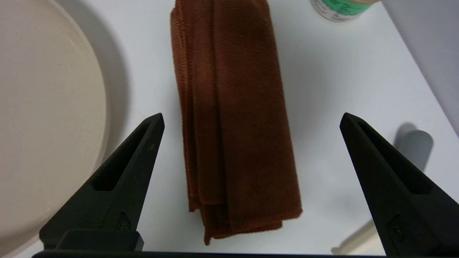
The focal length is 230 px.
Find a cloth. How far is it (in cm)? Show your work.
Location: (233, 118)
Edges: (182, 124), (285, 108)
Size in pixels = sqrt((285 - 182)^2 + (124 - 108)^2) = 104 px
True size ≈ 8.3 cm
Distance = focal length * true size / size in pixels = 230 * 8.3 / 104 = 18.4 cm
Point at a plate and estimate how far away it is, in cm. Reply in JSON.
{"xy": [43, 118], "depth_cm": 18.4}
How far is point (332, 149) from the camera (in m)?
0.23
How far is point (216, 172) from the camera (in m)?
0.17
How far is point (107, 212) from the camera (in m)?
0.07
